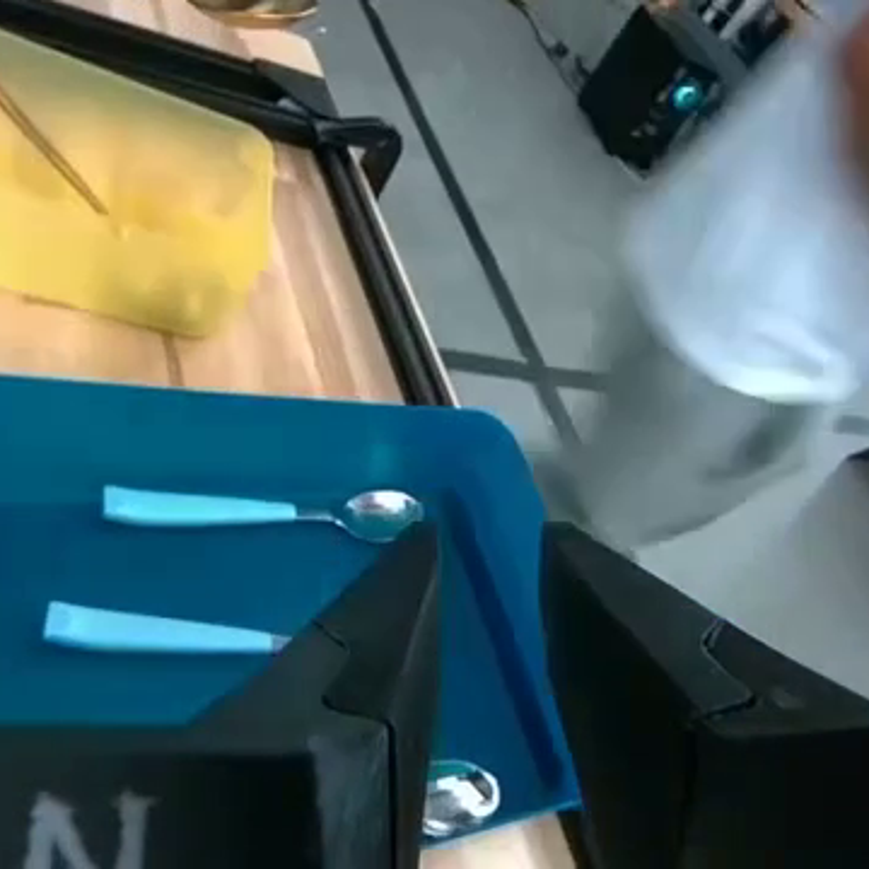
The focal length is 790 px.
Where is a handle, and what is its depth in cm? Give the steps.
Position in the image: (133, 508)
Opposite edges: (105, 504), (286, 521)
Size in the image = √((286 - 105)² + (521 - 504)²) = 182 px
Physical size ≈ 8.1 cm
Distance from the camera = focal length × physical size / size in the image = 790 × 8.1 / 182 = 35.2 cm
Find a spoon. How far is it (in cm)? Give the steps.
Position in the image: (380, 510)
Opposite edges: (104, 511), (420, 517)
Size in the image = √((420 - 104)² + (517 - 511)²) = 316 px
Physical size ≈ 15.2 cm
Distance from the camera = focal length × physical size / size in the image = 790 × 15.2 / 316 = 38.0 cm
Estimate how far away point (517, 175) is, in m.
2.817
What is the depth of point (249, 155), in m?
0.465
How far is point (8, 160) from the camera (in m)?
0.432
